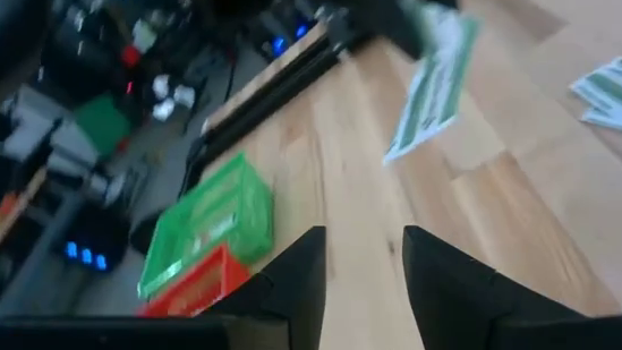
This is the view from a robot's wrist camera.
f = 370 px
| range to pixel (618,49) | 0.227m |
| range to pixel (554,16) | 0.281m |
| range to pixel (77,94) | 4.157m |
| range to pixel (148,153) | 4.424m |
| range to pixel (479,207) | 0.232m |
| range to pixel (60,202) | 3.439m |
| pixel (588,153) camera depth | 0.202m |
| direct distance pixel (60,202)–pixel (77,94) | 1.365m |
